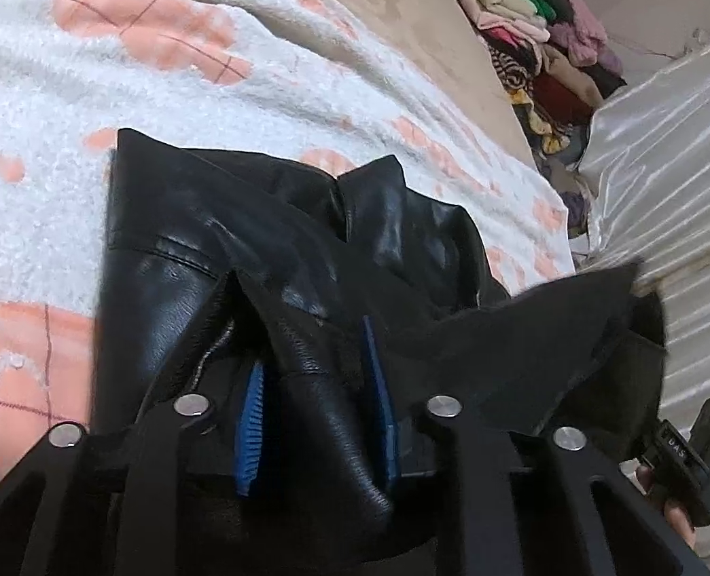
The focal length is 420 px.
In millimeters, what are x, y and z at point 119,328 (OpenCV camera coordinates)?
(-83, 17, 132)

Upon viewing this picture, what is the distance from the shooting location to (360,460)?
8.3 cm

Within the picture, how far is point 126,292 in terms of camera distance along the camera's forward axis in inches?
5.40

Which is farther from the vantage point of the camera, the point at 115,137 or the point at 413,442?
the point at 115,137

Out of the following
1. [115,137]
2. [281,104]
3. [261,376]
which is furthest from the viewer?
[281,104]

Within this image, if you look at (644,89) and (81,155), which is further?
(644,89)

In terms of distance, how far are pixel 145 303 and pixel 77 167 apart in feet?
0.28

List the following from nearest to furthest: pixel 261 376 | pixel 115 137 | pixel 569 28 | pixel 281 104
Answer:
pixel 261 376 → pixel 115 137 → pixel 281 104 → pixel 569 28

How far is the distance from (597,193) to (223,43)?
1.89m

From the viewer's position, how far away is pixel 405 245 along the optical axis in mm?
308

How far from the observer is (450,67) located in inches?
29.51

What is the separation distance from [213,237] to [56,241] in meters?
0.07

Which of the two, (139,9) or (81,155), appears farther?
(139,9)

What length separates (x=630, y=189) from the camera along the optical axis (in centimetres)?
165.0

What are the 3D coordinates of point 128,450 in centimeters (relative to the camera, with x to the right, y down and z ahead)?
(-4.2, 3.3, 6.8)

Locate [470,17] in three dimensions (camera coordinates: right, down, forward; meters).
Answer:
(0.494, -1.061, 1.379)

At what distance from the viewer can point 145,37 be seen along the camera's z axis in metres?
0.21

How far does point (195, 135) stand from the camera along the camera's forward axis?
22.4 cm

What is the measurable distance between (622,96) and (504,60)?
74.9cm

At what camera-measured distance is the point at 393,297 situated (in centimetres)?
25.2

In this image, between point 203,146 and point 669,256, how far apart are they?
188.0cm

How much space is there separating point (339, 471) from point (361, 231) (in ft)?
0.68

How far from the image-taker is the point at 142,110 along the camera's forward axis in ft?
0.66
